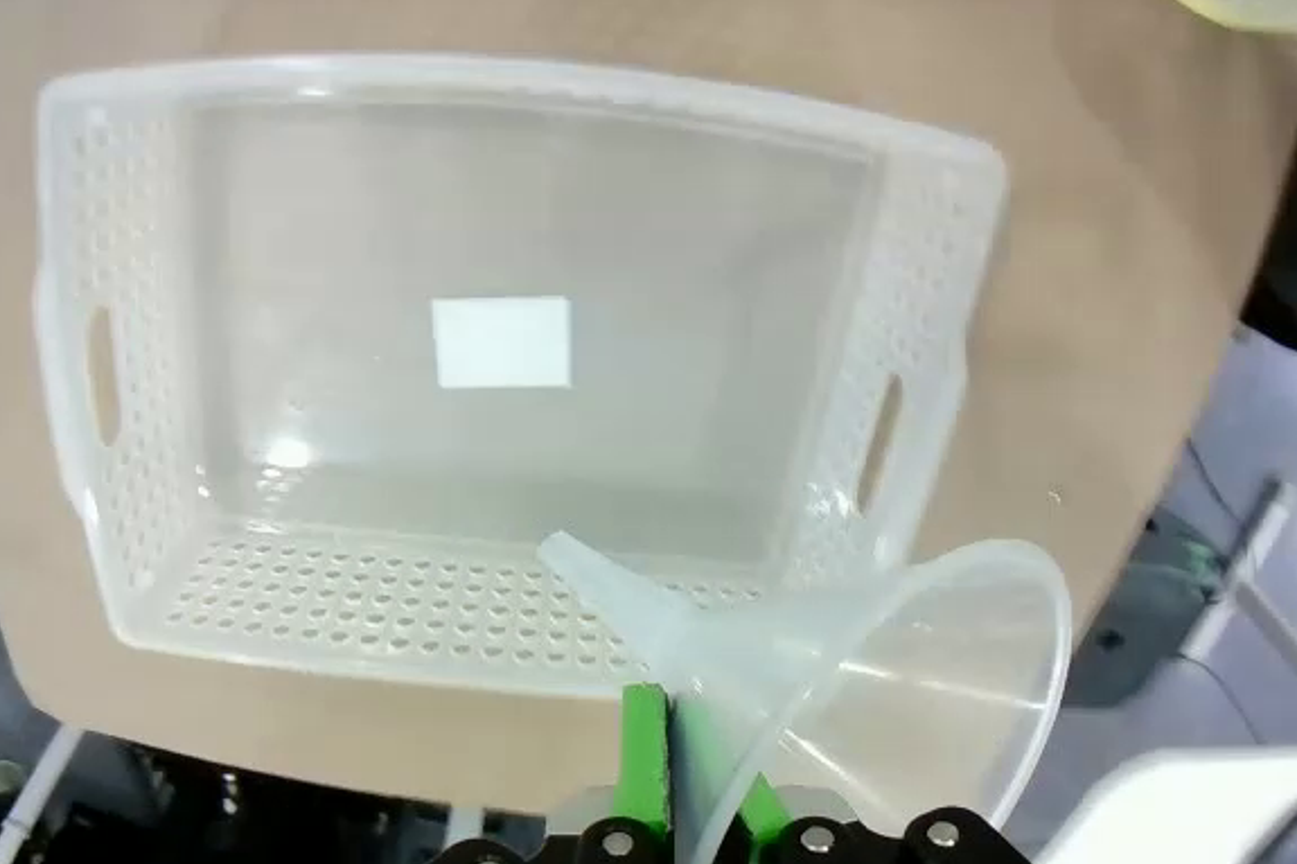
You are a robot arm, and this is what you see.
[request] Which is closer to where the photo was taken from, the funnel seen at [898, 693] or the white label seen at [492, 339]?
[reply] The funnel
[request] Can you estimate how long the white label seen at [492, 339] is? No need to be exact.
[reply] Around 0.05 m
